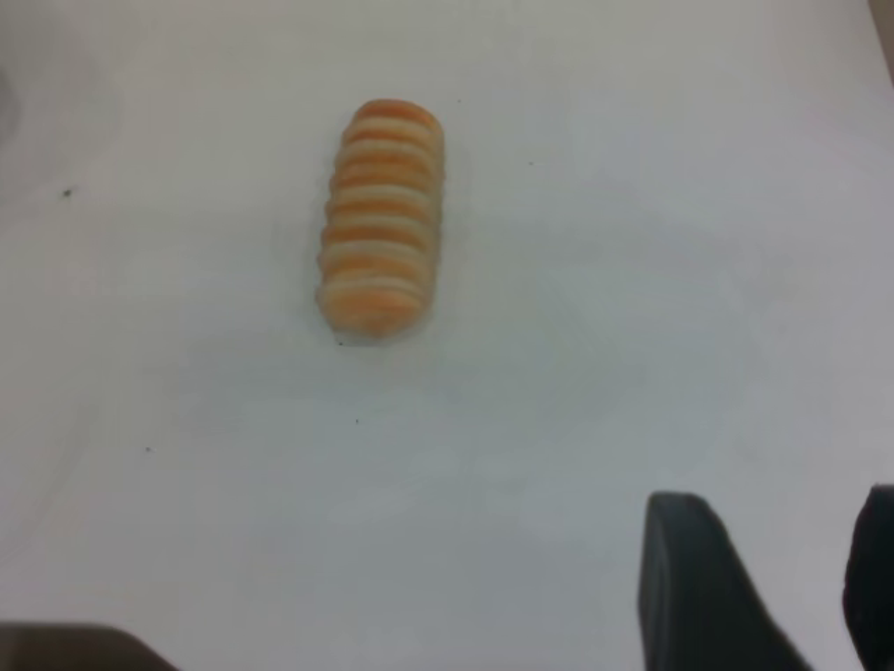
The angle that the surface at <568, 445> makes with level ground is 0°.
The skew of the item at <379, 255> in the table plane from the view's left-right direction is 86°.
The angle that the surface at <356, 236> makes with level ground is 13°.
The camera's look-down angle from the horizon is 64°.
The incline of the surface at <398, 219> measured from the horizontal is 10°.
